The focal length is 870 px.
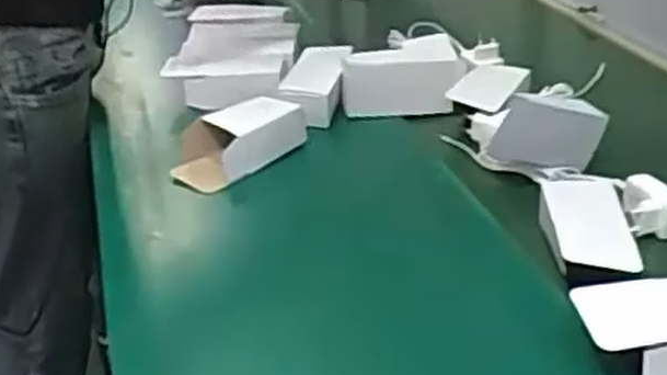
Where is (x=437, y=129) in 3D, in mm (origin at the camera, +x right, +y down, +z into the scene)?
(123, -68, 1006)

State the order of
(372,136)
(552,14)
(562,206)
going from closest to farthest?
(562,206)
(372,136)
(552,14)

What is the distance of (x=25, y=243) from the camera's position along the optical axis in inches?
40.61

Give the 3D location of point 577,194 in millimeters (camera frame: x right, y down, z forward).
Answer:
(248, 7, 865)

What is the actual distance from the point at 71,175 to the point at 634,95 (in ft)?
2.240

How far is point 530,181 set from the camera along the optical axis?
2.868 ft

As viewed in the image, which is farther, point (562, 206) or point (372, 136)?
point (372, 136)

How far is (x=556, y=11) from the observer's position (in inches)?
59.69

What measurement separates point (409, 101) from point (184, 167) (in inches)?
11.92

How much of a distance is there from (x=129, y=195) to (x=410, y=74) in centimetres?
35.2

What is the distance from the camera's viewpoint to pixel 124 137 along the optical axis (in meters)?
1.010

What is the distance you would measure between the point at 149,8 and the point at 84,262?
0.587 metres

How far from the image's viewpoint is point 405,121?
3.364 feet

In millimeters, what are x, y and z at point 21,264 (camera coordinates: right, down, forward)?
(-364, 89, 1048)

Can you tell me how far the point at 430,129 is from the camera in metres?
1.008

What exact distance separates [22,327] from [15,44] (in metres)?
0.368

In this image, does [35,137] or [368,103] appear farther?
[368,103]

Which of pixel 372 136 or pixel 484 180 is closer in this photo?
pixel 484 180

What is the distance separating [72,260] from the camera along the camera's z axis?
1.030m

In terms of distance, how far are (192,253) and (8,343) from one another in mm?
388

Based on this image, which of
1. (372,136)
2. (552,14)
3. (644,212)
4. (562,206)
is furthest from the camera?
(552,14)

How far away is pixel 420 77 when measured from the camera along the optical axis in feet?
3.362

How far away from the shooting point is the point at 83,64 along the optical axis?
0.988 metres
